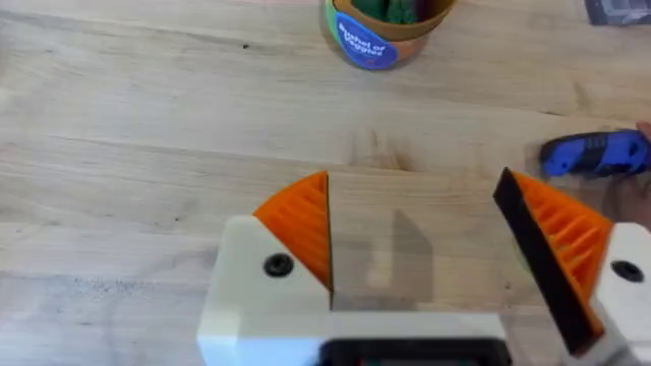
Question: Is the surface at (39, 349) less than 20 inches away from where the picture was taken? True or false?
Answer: true

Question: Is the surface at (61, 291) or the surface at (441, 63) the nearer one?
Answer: the surface at (61, 291)

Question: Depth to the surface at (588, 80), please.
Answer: 17.5 inches

